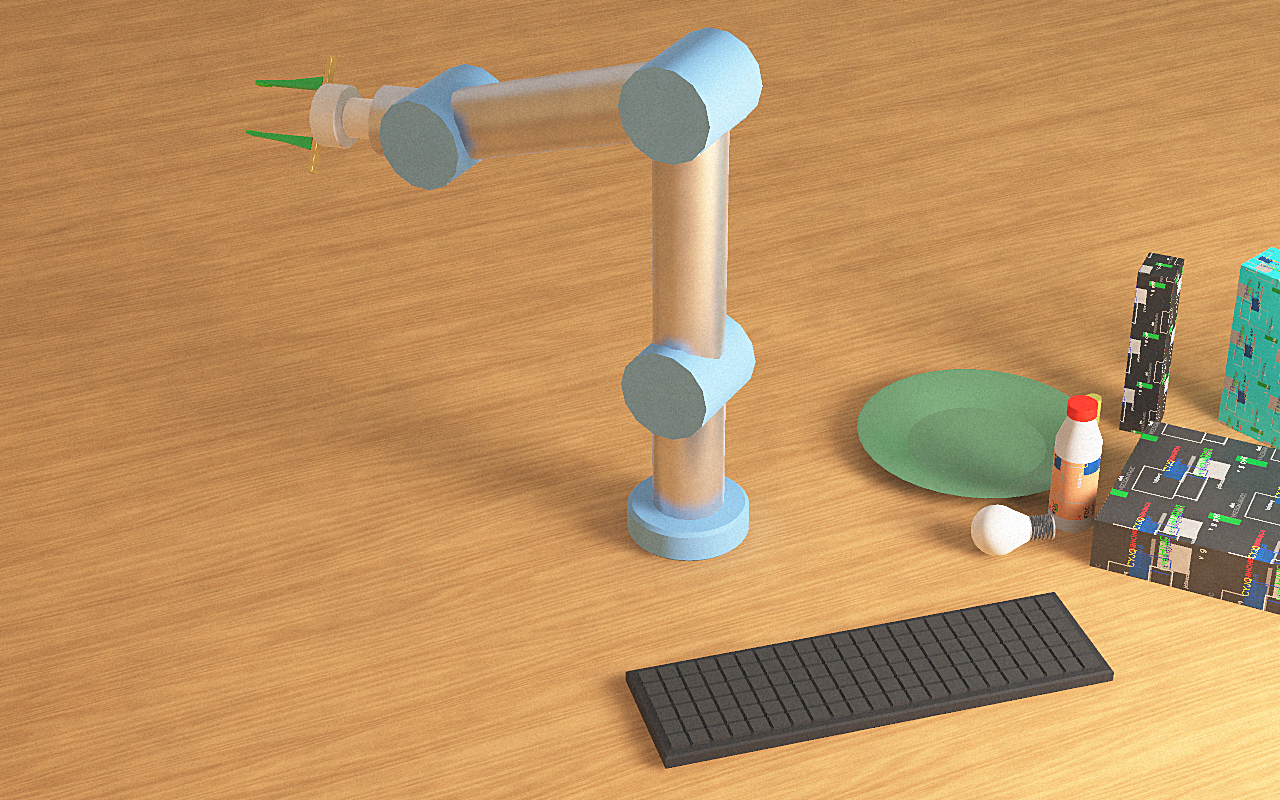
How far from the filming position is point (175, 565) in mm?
2328

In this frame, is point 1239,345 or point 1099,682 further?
point 1239,345

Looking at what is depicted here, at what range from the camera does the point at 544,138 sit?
7.249 ft

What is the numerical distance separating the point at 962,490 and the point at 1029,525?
10.9cm

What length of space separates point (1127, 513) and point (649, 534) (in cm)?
47.3

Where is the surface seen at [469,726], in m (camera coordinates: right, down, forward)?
(-0.155, 0.297, 2.112)

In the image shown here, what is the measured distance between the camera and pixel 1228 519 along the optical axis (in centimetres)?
228.2

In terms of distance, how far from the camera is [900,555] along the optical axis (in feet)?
7.654

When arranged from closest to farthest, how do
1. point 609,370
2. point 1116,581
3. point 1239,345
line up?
1. point 1116,581
2. point 1239,345
3. point 609,370

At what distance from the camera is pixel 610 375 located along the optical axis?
8.642 feet

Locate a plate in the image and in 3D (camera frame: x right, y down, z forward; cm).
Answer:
(966, 432), at (35.4, 3.5, 251.9)

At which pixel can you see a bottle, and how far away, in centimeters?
(1076, 466), 232.3 centimeters

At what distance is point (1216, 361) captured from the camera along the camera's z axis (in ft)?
8.693

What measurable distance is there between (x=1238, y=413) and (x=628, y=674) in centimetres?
78.7

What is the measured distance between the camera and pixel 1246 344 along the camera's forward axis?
8.102ft

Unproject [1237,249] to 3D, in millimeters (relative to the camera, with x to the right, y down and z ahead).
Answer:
(740, -187, 2878)

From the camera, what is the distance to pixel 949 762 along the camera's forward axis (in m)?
2.065

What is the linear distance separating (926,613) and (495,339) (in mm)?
694

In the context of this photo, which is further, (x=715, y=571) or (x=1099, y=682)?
(x=715, y=571)
